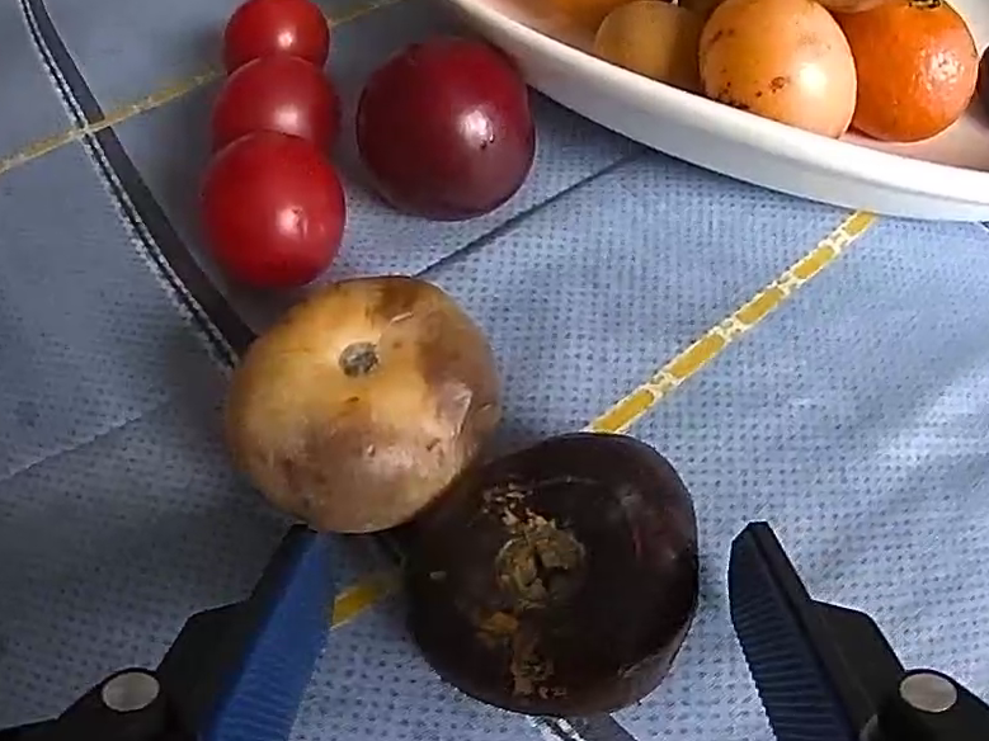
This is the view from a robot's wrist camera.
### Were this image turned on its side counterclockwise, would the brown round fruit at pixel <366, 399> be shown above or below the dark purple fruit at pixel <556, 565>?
below

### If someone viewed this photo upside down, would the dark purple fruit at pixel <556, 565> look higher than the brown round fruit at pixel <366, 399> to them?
yes

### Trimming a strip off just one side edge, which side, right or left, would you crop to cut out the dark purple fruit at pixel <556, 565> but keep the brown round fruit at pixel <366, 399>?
right

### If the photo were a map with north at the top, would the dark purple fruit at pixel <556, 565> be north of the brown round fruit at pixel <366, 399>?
no

